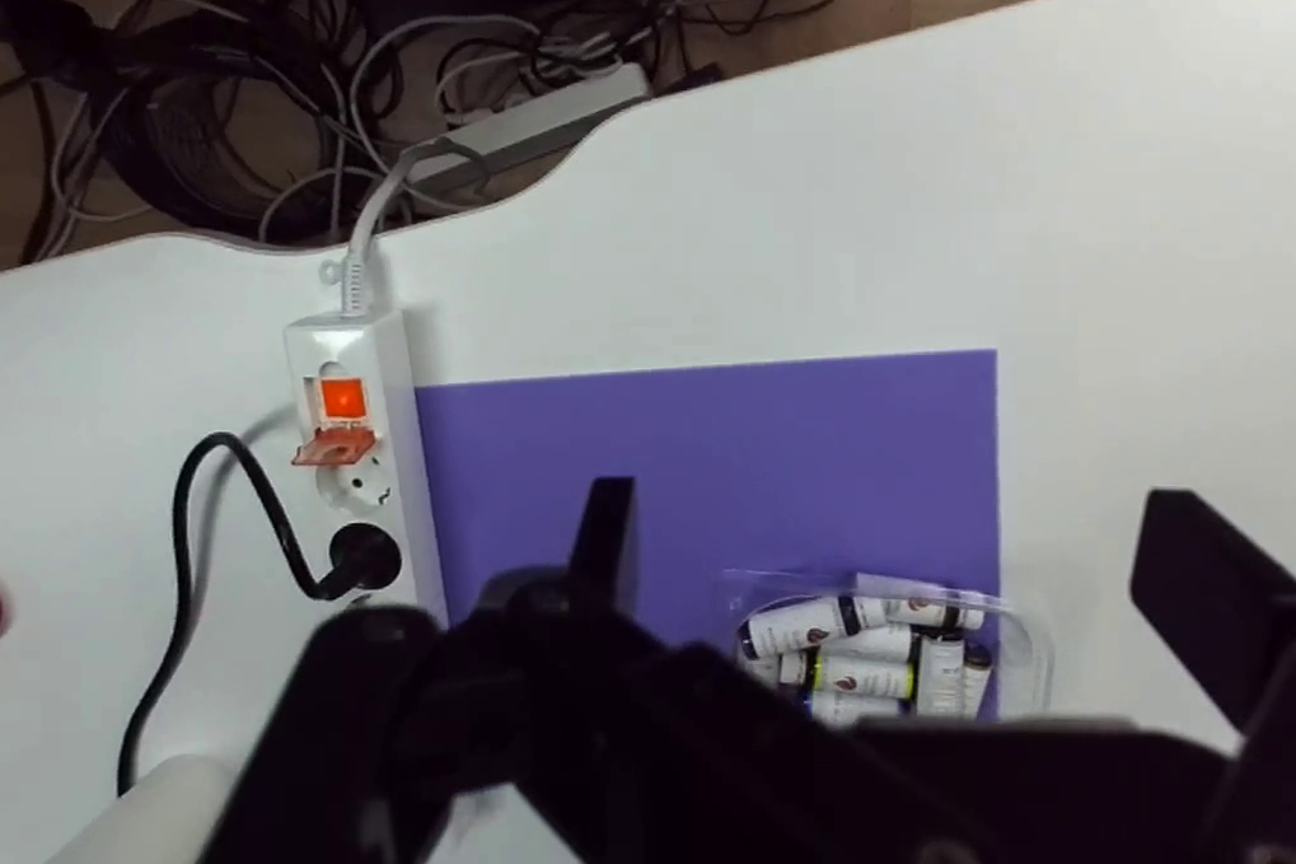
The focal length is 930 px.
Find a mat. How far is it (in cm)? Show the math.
Pixel: (714, 458)
Opposite edges: (438, 526), (997, 491)
Apparent size = √((997 - 438)² + (526 - 491)²) = 560 px
True size ≈ 31.7 cm
Distance = focal length · true size / apparent size = 930 · 31.7 / 560 = 52.6 cm
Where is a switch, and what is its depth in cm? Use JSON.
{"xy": [345, 397], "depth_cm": 47.3}
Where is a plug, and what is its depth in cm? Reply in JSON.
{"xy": [366, 556], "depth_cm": 48.5}
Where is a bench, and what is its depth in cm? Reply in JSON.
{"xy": [1171, 266], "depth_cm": 48.1}
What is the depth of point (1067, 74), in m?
0.457
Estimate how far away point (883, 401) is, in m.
0.506
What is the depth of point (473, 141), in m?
1.104
